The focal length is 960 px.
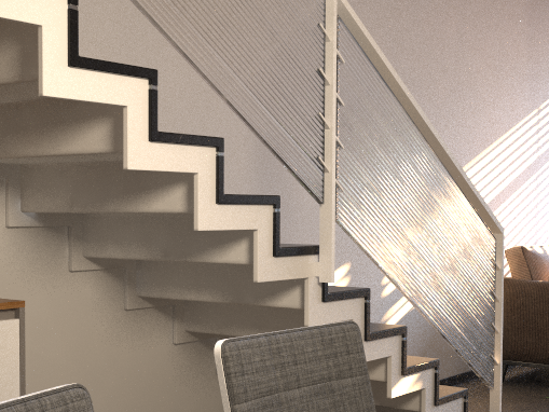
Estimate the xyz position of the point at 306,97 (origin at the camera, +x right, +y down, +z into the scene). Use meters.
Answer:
(0.11, -0.36, 3.17)

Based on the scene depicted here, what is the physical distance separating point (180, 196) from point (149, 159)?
0.30 metres

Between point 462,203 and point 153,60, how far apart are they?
4.73 feet

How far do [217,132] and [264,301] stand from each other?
1.10 m

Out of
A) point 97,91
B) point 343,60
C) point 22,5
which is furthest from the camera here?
point 343,60

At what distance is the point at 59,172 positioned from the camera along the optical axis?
10.6ft

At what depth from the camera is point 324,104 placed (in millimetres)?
3259

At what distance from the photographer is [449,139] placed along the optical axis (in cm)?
620

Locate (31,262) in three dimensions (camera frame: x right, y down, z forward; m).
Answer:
(-0.88, 0.21, 3.43)

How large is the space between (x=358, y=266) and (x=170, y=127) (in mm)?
1678

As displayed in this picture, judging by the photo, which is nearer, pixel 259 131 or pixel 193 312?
pixel 259 131

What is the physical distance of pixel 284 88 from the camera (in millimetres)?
3070

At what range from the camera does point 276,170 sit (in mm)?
4665

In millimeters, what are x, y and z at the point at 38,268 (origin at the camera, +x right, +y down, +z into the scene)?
(-864, 227, 3452)

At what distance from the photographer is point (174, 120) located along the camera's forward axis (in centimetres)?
406

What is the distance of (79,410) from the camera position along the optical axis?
1.19 metres

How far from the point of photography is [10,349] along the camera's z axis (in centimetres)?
259

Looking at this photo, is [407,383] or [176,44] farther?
[407,383]

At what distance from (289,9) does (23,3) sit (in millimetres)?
1045

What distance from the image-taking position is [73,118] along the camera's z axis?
277 cm

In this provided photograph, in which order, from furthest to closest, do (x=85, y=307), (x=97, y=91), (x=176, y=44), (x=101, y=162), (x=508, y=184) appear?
(x=508, y=184)
(x=85, y=307)
(x=101, y=162)
(x=176, y=44)
(x=97, y=91)

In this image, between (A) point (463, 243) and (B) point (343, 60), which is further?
(A) point (463, 243)

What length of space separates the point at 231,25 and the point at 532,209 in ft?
16.4
